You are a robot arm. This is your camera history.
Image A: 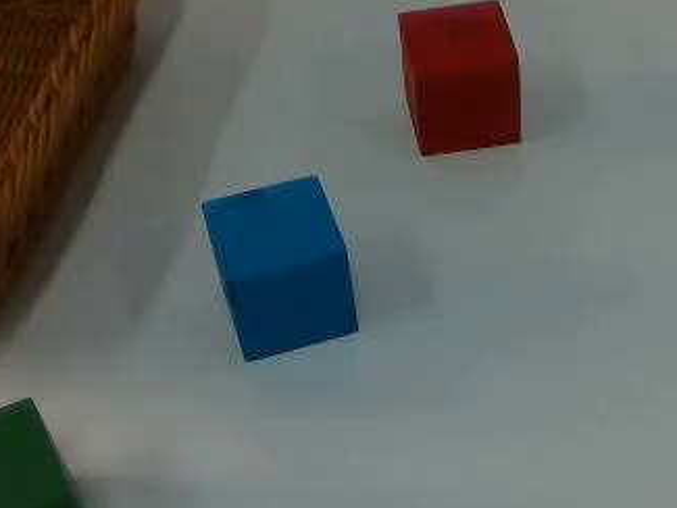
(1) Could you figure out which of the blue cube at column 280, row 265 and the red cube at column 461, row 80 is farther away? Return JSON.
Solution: {"value": "red cube"}
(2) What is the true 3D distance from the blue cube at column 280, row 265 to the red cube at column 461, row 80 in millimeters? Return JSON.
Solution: {"value_mm": 142}
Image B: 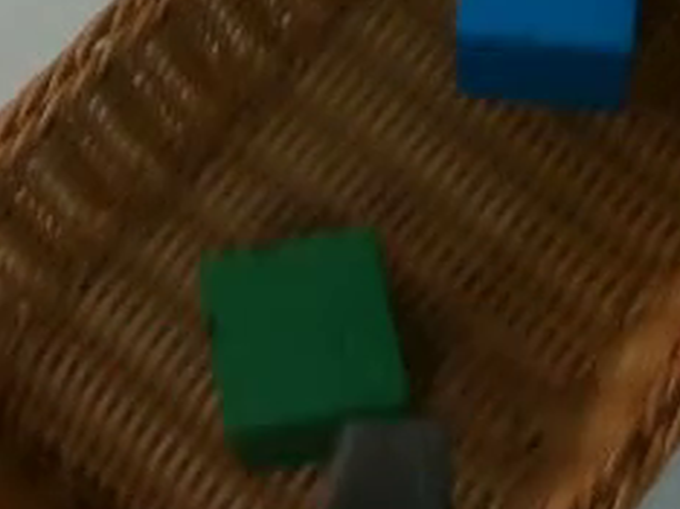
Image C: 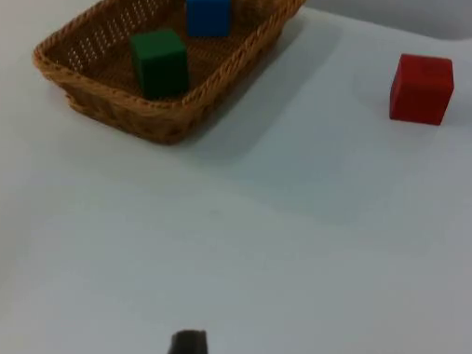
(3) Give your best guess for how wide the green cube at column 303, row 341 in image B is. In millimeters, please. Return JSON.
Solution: {"value_mm": 48}
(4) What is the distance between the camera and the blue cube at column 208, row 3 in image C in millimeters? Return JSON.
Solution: {"value_mm": 651}
